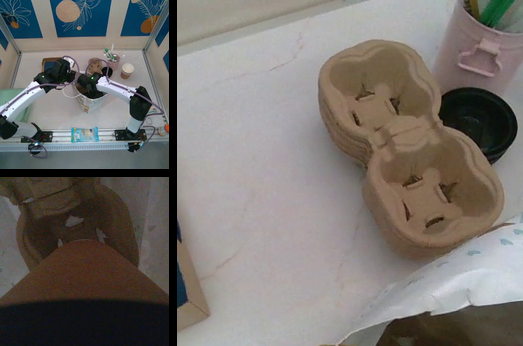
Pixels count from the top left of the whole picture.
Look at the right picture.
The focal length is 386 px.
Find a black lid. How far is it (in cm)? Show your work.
Pixel: (477, 122)
Edge pixels: (448, 91), (512, 143)
Size in pixels = sqrt((512 - 448)**2 + (143 - 91)**2) = 82 px
Physical size ~ 8.8 cm
Depth = focal length * physical size / size in pixels = 386 * 8.8 / 82 = 41.4 cm
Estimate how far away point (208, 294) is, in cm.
36.2
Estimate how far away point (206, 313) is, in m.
0.339
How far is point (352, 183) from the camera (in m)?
0.416
